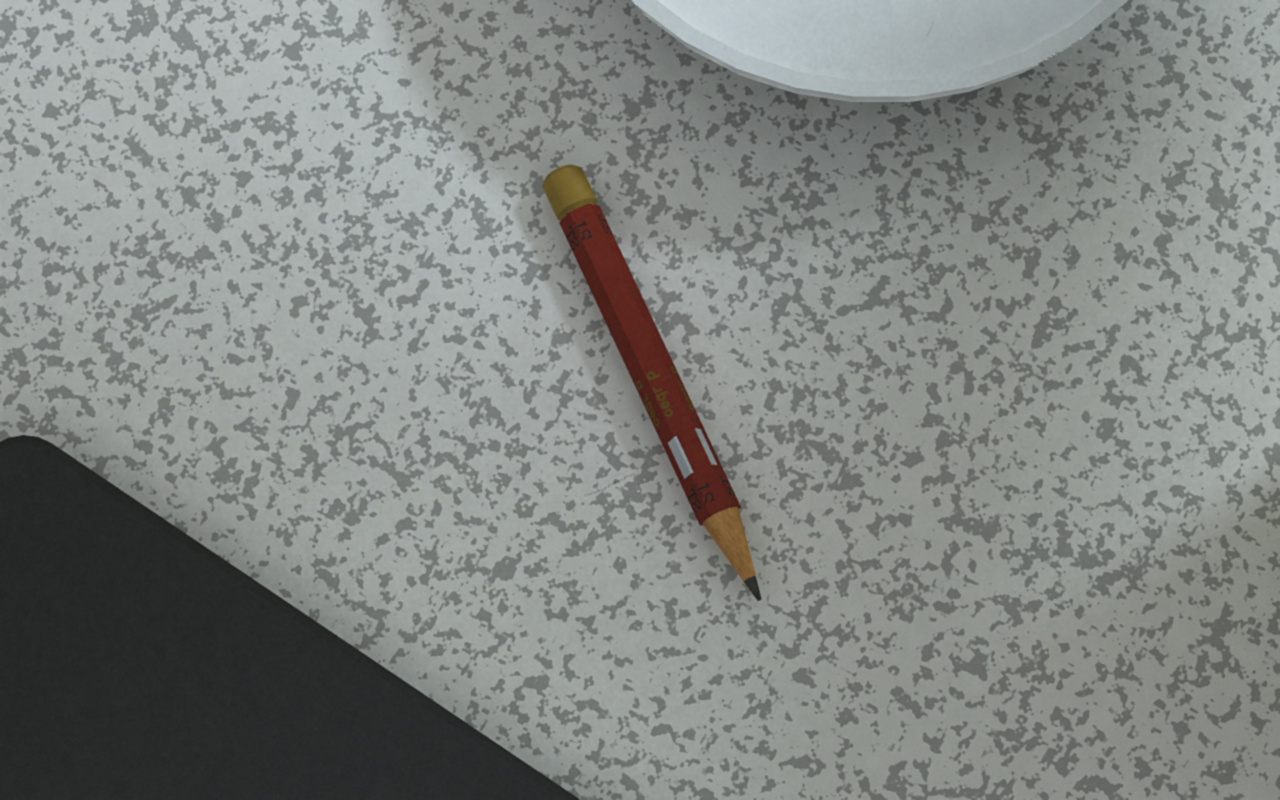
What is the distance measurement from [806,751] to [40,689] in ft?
0.423

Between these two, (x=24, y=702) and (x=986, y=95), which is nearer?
(x=24, y=702)

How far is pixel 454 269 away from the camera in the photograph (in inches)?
21.01

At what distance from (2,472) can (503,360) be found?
0.089 meters

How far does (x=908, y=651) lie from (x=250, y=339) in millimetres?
128

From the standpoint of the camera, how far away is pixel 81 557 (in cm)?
50.6

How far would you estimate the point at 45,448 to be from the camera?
0.512 m

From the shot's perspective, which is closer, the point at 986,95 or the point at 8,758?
the point at 8,758

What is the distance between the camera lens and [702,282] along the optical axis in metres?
0.533

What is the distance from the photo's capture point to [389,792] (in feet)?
1.621

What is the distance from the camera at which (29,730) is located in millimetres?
497

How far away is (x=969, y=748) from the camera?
19.99 inches

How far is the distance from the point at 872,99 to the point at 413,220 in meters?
0.086

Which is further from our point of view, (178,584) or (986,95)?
(986,95)

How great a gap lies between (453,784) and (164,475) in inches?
3.06

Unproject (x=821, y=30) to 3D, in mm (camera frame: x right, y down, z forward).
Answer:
(33, -67, 540)

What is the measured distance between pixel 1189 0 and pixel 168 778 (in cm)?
23.0

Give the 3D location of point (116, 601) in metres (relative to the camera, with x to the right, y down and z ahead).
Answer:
(-0.088, 0.034, 0.504)

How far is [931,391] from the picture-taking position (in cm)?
52.6

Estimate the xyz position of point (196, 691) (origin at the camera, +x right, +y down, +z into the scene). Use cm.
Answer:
(-7.4, 4.9, 49.9)

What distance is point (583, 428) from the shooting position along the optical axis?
52.5 centimetres
